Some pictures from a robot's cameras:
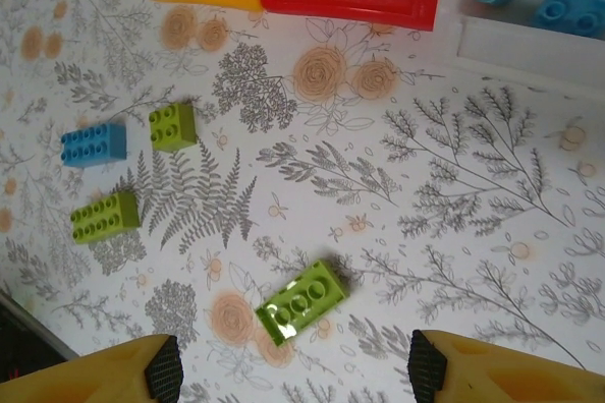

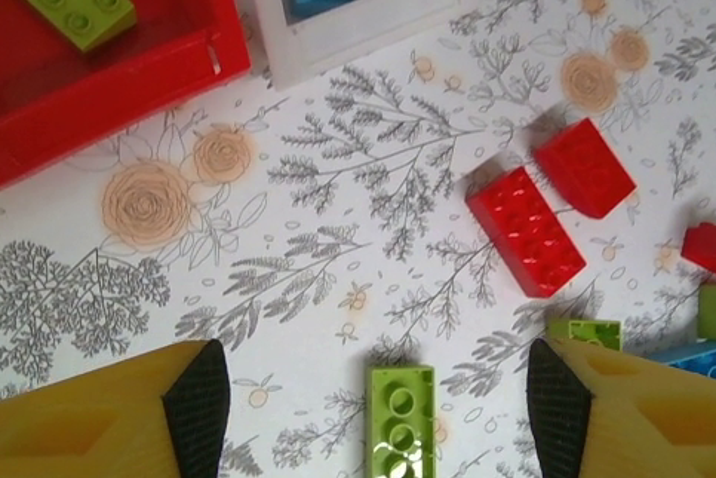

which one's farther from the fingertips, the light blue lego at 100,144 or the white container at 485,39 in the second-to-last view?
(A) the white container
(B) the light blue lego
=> B
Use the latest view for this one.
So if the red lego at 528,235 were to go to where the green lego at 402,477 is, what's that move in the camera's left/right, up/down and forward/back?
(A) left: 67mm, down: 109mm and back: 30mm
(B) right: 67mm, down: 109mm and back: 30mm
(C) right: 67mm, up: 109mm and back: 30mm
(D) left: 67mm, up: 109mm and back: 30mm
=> A
